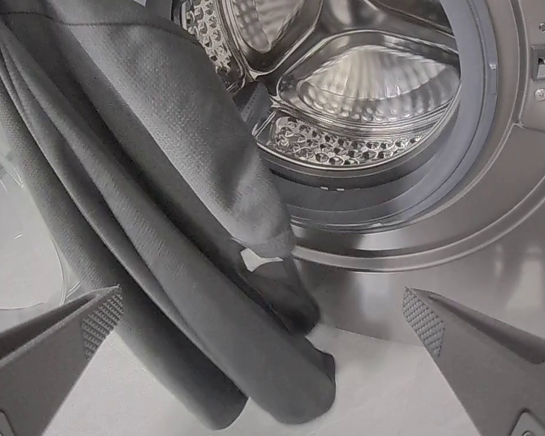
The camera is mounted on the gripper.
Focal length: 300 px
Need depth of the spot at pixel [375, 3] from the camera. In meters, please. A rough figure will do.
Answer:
The spot at pixel [375, 3] has a depth from the camera of 0.36m.
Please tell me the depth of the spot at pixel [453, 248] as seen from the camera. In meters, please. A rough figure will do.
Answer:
The spot at pixel [453, 248] appears at a camera distance of 0.27m.
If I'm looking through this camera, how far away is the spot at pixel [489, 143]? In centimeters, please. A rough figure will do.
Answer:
The spot at pixel [489, 143] appears at a camera distance of 18cm.
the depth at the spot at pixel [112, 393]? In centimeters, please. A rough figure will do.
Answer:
The range from the camera to the spot at pixel [112, 393] is 60cm.
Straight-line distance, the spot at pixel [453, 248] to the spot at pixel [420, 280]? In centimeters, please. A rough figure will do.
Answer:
The spot at pixel [453, 248] and the spot at pixel [420, 280] sit about 7cm from each other.
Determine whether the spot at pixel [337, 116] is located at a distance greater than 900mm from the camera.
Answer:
No
